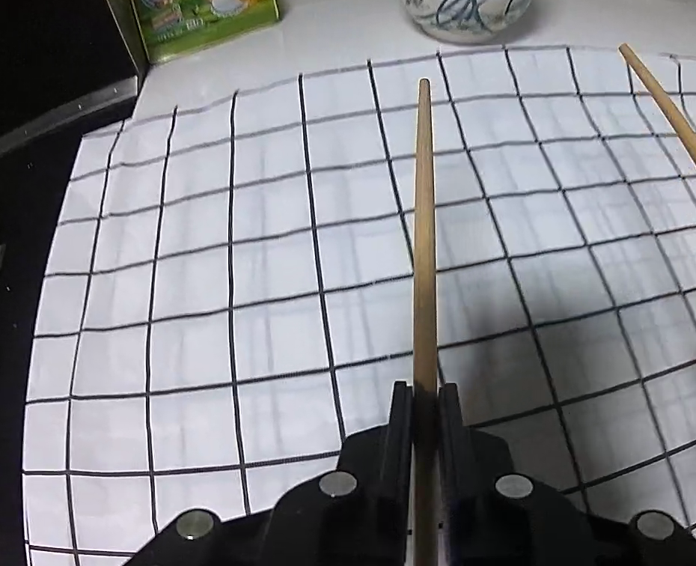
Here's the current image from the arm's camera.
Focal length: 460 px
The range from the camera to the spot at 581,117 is 26.5 cm.
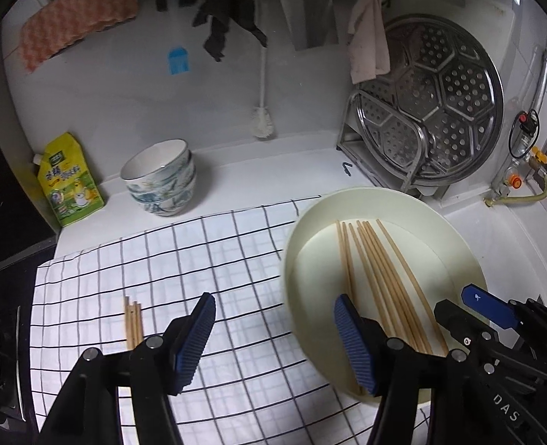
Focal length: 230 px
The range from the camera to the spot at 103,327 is 23.9 cm.
